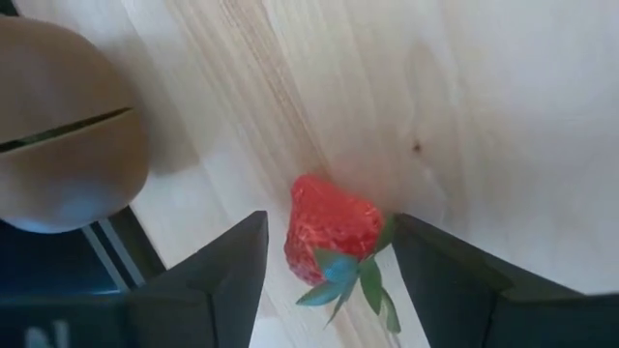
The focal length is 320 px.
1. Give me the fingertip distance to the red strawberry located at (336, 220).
19mm
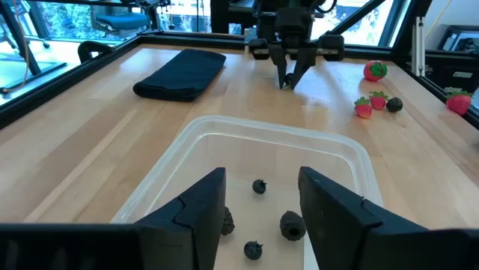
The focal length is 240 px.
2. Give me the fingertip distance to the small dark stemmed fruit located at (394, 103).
429mm
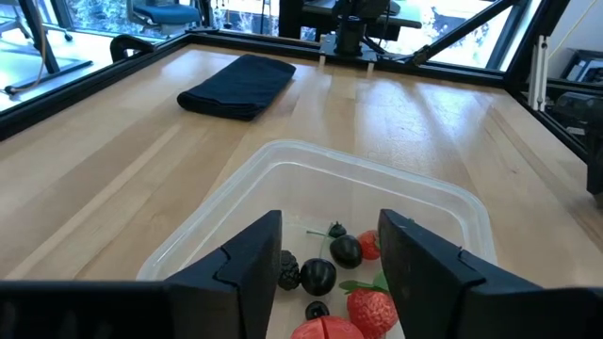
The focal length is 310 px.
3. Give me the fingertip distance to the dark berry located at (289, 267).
129mm
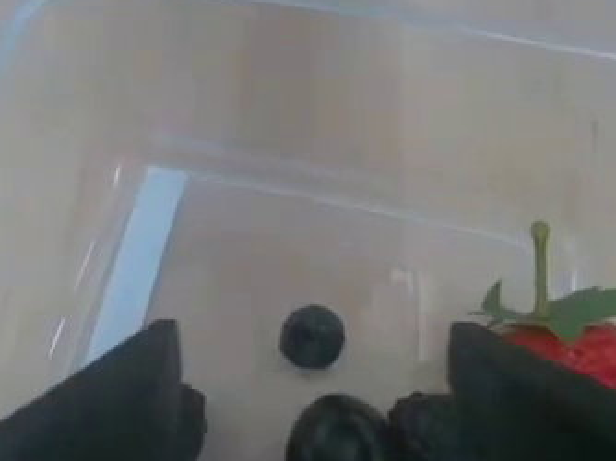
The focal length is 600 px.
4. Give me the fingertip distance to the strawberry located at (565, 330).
55mm
